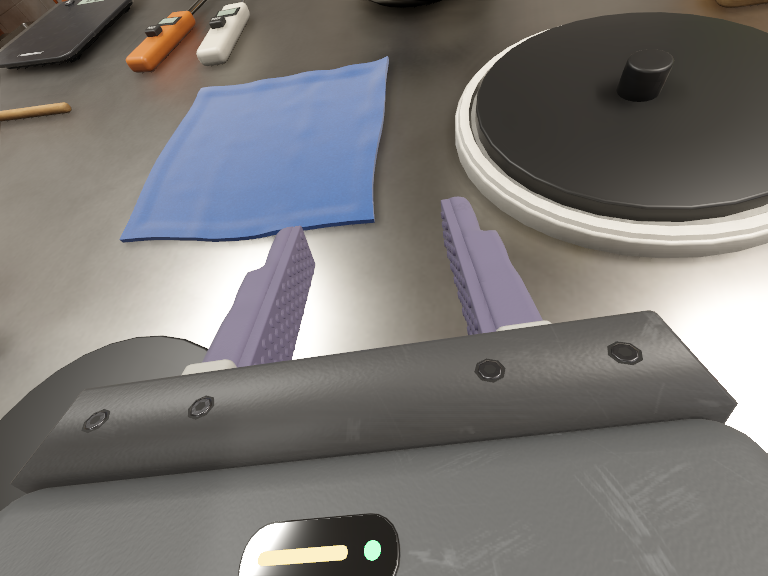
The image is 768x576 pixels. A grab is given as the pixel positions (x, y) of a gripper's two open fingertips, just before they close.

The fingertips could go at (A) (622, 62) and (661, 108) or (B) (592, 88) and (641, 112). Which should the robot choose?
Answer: A

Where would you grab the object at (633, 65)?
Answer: [[603, 80], [680, 88]]

